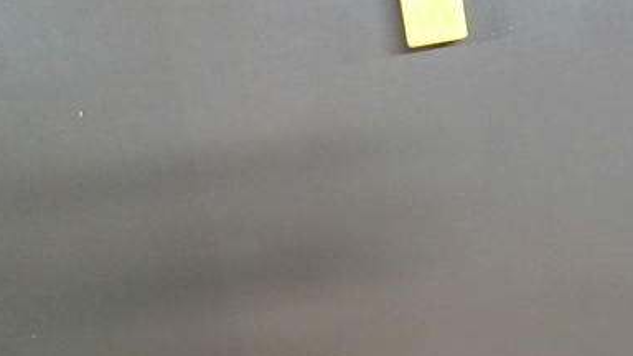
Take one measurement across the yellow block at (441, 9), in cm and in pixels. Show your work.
Actual size ≈ 5.1 cm
Opposite edges: (402, 17), (464, 6)
Apparent size = √((464 - 402)² + (17 - 6)²) = 63 px
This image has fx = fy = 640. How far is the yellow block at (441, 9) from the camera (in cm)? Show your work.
Depth = focal length × actual size / apparent size = 640 × 5.1 / 63 = 51.8 cm
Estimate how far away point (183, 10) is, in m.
0.564
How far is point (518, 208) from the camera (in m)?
0.606
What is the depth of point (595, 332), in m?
0.637
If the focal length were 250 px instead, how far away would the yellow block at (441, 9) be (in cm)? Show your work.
Depth = focal length × actual size / apparent size = 250 × 5.1 / 63 = 20.2 cm
